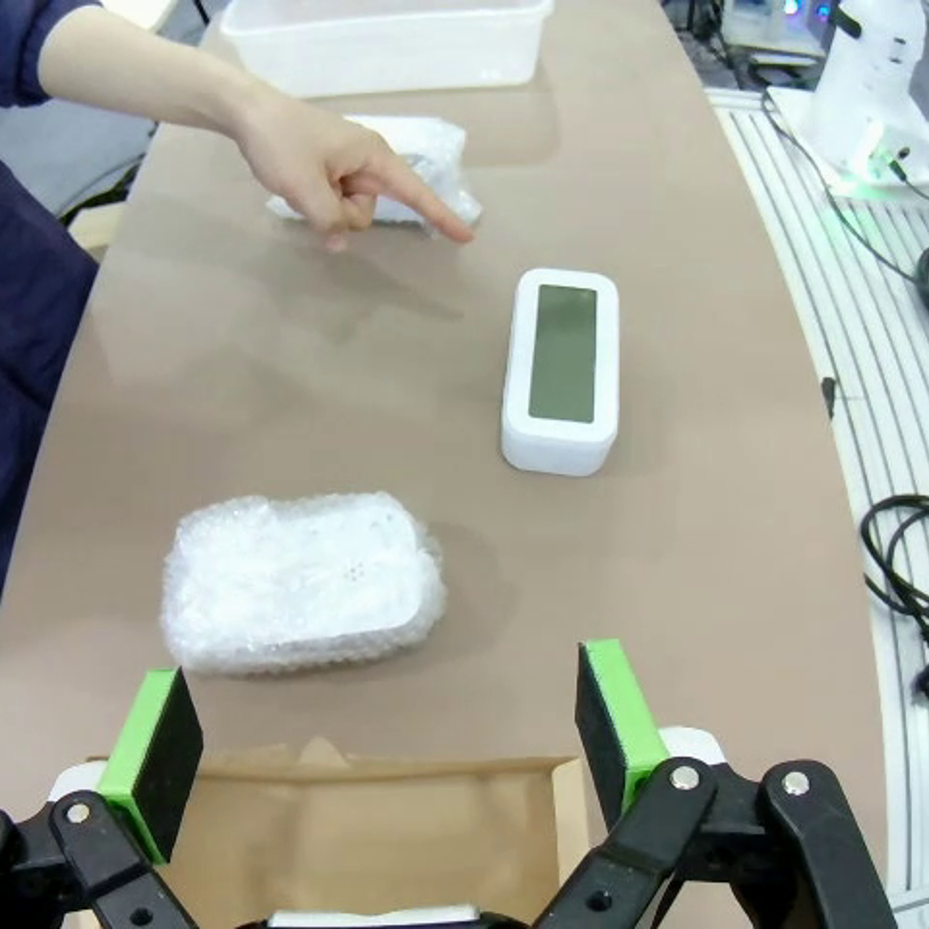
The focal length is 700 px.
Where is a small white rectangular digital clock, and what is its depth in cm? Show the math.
Pixel: (562, 395)
Opposite edges: (508, 368), (618, 376)
Size in pixels = sqrt((618 - 508)^2 + (376 - 368)^2) = 110 px
Real size ≈ 7.0 cm
Distance = focal length * real size / size in pixels = 700 * 7.0 / 110 = 44.5 cm
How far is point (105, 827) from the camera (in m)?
0.088
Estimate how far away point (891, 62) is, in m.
0.557
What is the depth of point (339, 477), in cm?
46.7
